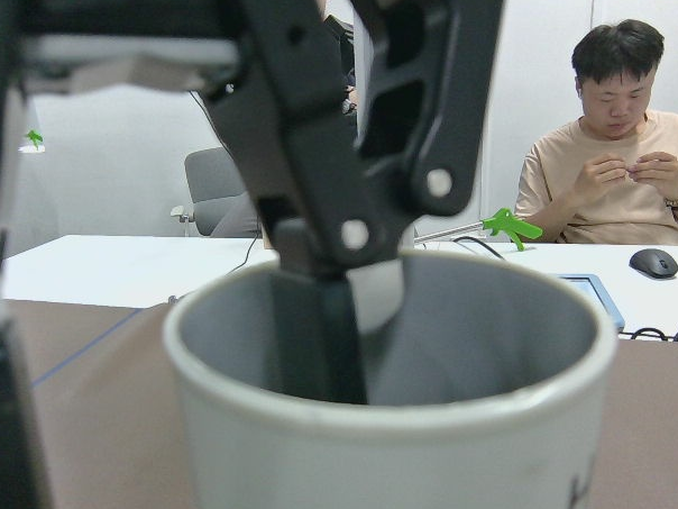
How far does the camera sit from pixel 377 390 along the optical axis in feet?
0.51

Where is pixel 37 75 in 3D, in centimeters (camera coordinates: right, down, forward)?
(-4.4, -2.6, 7.5)

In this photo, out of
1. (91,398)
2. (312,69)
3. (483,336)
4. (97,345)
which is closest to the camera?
(312,69)

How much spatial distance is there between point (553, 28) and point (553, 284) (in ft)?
8.01

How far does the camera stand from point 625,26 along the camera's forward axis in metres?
1.29

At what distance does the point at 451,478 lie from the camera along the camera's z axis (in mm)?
81

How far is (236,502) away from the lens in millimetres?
93

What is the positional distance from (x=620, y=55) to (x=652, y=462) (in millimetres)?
1129

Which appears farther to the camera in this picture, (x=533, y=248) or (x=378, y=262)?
(x=533, y=248)

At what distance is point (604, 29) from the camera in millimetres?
1308

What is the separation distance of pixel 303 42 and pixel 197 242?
147.8cm

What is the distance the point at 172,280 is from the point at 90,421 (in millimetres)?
696

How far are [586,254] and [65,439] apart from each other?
110.3cm

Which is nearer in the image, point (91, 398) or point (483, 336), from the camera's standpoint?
point (483, 336)

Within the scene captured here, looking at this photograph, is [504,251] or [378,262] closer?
[378,262]

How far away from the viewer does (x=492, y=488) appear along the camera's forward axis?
0.08 metres

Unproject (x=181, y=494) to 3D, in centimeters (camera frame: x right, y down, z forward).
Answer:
(-13.3, 20.3, 43.5)

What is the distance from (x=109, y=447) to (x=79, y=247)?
3.859 feet

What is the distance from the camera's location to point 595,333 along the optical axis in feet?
0.37

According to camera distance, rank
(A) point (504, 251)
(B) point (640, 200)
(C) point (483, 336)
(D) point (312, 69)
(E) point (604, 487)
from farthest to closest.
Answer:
1. (B) point (640, 200)
2. (A) point (504, 251)
3. (E) point (604, 487)
4. (C) point (483, 336)
5. (D) point (312, 69)

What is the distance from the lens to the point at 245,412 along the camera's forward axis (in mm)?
85

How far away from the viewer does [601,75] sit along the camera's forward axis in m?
1.29

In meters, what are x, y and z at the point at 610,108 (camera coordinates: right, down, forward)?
(0.694, -0.374, 1.337)
